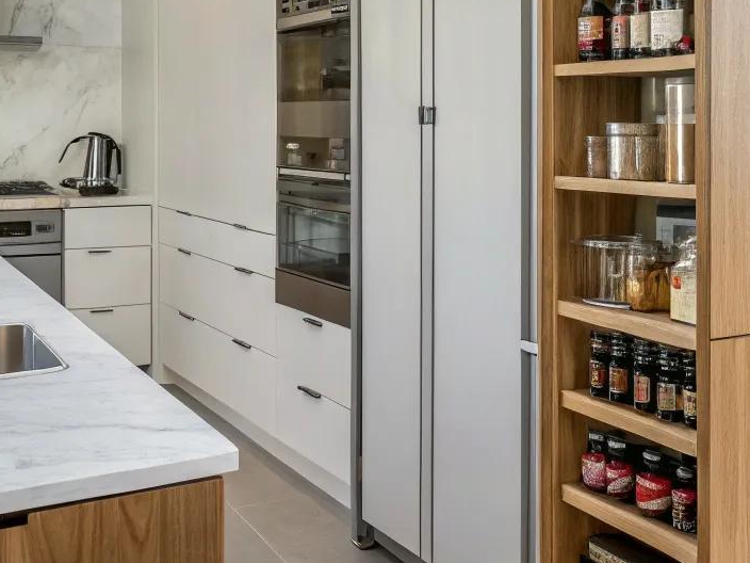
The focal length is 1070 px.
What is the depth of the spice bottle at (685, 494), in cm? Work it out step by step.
Edges: (684, 462), (684, 533)
Actual size: about 13.4 cm
Size in pixels = 533 - 462 = 71 px
Distance = focal length * actual size / size in pixels = 1070 * 13.4 / 71 = 201.9 cm
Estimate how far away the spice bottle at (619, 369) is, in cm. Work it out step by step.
Edges: (620, 334), (620, 404)
Actual size: about 14.4 cm
Size in pixels = 404 - 334 = 70 px
Distance = focal length * actual size / size in pixels = 1070 * 14.4 / 70 = 220.1 cm
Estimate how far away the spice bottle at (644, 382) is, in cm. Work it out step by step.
Edges: (645, 340), (642, 413)
Actual size: about 14.4 cm
Size in pixels = sqrt((645 - 642)^2 + (413 - 340)^2) = 73 px
Distance = focal length * actual size / size in pixels = 1070 * 14.4 / 73 = 211.1 cm
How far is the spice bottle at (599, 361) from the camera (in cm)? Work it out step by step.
Edges: (599, 331), (597, 398)
Actual size: about 14.1 cm
Size in pixels = sqrt((599 - 597)^2 + (398 - 331)^2) = 67 px
Distance = focal length * actual size / size in pixels = 1070 * 14.1 / 67 = 225.2 cm
